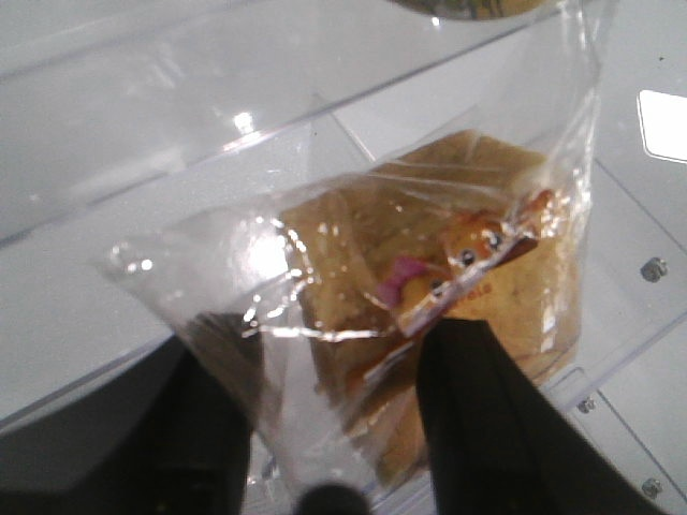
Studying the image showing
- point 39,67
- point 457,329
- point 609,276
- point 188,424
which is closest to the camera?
point 188,424

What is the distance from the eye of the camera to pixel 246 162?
0.335m

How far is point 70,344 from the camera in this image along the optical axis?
268 mm

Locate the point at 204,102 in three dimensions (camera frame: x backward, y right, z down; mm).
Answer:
(-354, -94, -88)

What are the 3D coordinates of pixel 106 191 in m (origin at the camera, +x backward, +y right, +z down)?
(-0.313, -0.140, -0.025)

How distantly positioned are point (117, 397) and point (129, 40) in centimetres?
35.4

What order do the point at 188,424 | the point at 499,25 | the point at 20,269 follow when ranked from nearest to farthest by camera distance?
the point at 188,424, the point at 20,269, the point at 499,25

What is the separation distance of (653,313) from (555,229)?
0.230 meters

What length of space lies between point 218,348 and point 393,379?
0.125 ft

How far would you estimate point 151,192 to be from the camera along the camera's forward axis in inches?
12.45

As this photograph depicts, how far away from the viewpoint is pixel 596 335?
1.006ft

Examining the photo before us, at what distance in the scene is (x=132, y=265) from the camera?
0.928ft

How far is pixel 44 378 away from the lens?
259mm

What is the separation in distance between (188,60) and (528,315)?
316 mm

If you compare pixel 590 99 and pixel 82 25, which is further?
pixel 590 99

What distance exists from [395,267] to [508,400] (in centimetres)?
3.7

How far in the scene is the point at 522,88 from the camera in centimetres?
39.6

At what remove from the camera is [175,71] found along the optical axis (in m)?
0.364

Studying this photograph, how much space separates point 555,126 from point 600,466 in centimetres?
34.7

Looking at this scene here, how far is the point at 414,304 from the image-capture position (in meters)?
0.109

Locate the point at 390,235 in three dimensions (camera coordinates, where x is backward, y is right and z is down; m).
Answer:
(-0.121, 0.011, 0.000)

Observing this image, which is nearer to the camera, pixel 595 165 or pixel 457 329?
pixel 457 329

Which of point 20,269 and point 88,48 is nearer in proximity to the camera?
point 20,269
